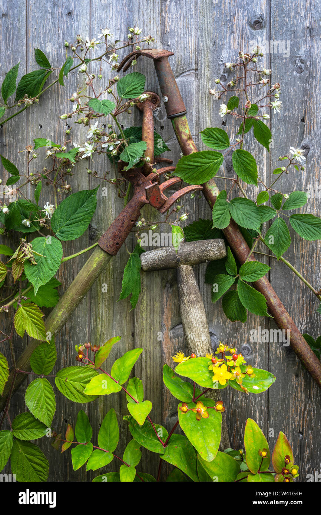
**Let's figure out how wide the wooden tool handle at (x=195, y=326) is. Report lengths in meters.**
About 0.03 meters across.

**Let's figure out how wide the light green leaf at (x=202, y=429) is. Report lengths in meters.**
About 0.04 meters across.

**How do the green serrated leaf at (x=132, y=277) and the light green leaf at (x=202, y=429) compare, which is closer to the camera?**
The nearer one is the light green leaf.

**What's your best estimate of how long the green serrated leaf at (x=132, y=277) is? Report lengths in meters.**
I make the green serrated leaf at (x=132, y=277) about 0.10 meters.

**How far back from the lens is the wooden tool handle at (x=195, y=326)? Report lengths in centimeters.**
56 centimeters or so.

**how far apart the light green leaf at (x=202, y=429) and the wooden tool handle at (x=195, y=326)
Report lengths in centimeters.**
They're about 14 centimeters apart.

